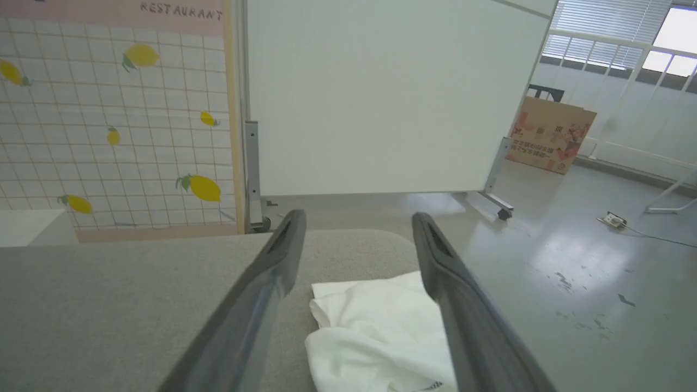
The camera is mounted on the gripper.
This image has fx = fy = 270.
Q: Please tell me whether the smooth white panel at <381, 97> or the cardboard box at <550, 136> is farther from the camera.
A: the cardboard box
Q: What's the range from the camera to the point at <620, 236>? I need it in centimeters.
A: 122.6 cm
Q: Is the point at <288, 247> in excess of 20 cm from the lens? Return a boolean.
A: false
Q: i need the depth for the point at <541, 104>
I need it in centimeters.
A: 200.9 cm
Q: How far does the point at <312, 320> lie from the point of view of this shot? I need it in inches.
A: 10.9 in
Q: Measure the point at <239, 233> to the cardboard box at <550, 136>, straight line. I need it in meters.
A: 2.297 m
